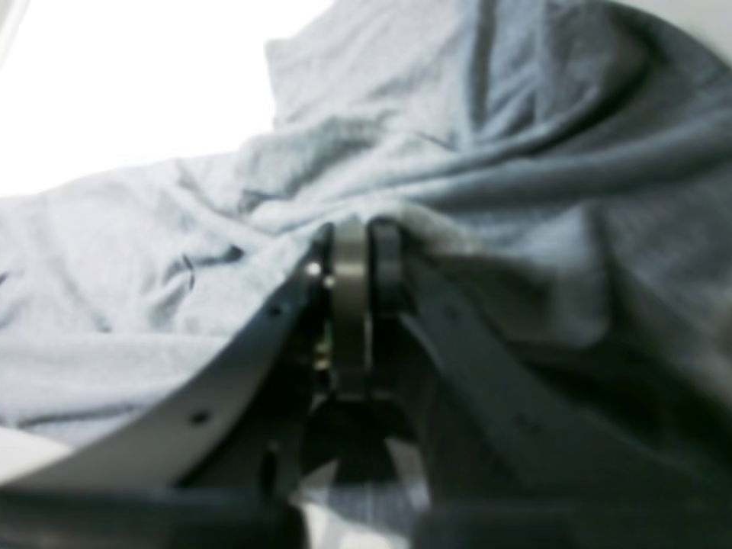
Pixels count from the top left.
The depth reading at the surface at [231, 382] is 67 millimeters.
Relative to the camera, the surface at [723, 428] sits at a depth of 136 millimeters.
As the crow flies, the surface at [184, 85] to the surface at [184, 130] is 47 millimeters.
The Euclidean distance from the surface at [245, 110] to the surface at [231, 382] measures 285 millimeters.
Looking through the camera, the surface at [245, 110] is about 307 millimeters away.
